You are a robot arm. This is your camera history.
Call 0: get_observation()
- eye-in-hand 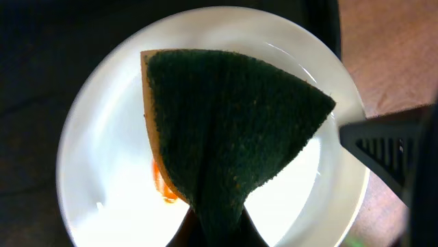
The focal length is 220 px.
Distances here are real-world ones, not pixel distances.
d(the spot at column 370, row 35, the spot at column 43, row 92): 0.275m
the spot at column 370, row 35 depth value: 0.220m
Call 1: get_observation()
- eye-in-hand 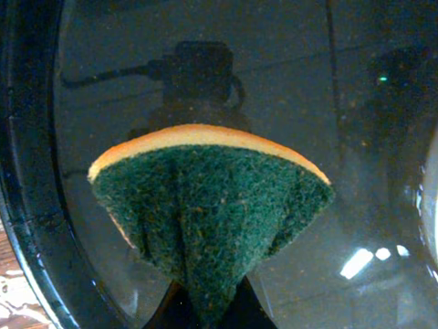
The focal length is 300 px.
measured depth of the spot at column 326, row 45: 0.115m
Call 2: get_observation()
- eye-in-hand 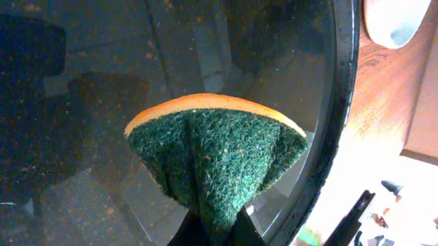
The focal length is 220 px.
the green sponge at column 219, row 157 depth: 0.071m
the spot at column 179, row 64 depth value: 0.132m
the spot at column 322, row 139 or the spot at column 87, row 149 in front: The spot at column 87, row 149
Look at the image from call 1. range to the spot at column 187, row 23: 0.109m
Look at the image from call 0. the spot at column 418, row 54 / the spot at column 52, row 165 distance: 0.366m
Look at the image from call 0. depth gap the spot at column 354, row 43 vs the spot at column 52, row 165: 0.088m
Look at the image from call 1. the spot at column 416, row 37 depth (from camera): 0.117m
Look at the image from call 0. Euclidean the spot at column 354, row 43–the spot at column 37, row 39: 0.248m
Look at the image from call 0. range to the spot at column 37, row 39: 0.116m
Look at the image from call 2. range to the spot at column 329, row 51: 0.237m
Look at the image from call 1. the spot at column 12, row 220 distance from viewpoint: 0.106m
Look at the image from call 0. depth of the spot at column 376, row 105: 0.236m
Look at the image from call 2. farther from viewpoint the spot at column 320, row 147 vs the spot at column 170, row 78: The spot at column 320, row 147
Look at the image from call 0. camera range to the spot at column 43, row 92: 0.120m
